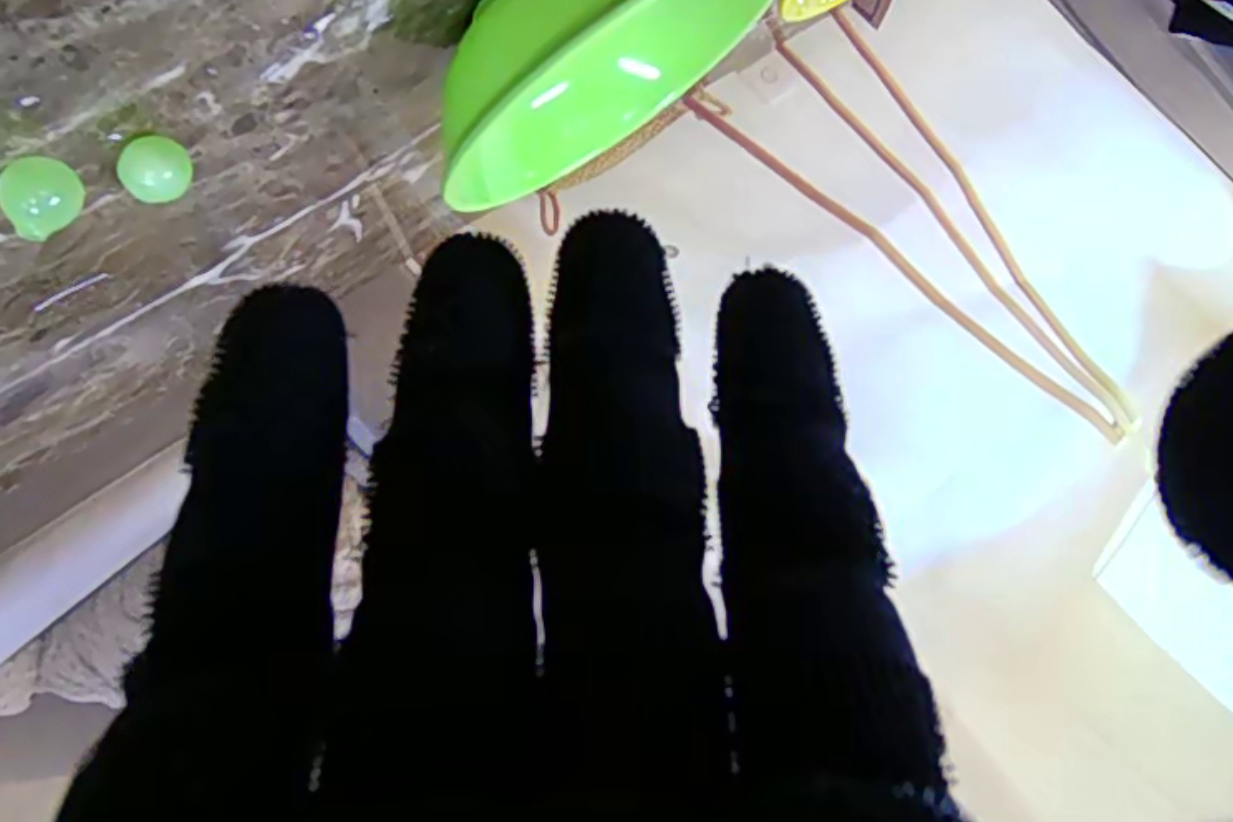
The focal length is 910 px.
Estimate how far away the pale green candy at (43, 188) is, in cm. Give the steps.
Physical size: about 2.0 cm
Endpoints: (6, 214), (74, 169)
Size in the image = sqrt((74 - 6)^2 + (214 - 169)^2) = 82 px
Distance from the camera = focal length * physical size / size in the image = 910 * 2.0 / 82 = 22.2 cm
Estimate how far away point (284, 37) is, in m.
0.260
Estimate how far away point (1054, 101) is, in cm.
90.4
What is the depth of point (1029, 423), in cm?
76.9
